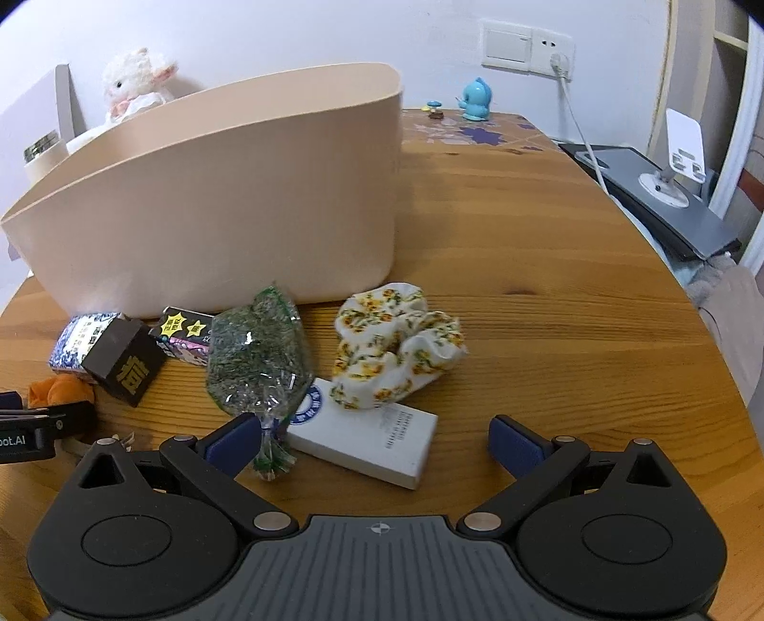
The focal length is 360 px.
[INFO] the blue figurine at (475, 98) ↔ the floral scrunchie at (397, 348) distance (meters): 0.480
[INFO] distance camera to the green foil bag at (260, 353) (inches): 6.2
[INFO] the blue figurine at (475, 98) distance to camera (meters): 0.437
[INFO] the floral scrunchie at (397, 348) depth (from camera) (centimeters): 15.6
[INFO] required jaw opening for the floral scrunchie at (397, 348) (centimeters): 6.0
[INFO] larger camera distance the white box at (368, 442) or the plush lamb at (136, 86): plush lamb
